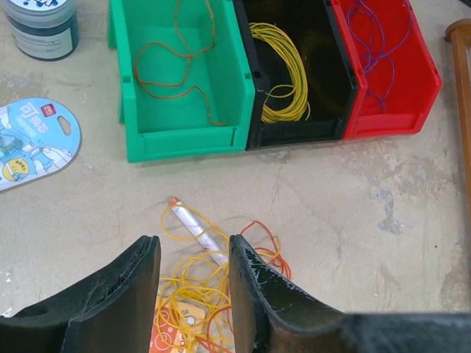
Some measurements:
| forward fingertip travel left to the black bin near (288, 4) | 35.9cm |
| the black bin offset left or right of the jaws | 9.9cm to the right |
| closest to claw, the white pen near (181, 212) or the round jar | the white pen |
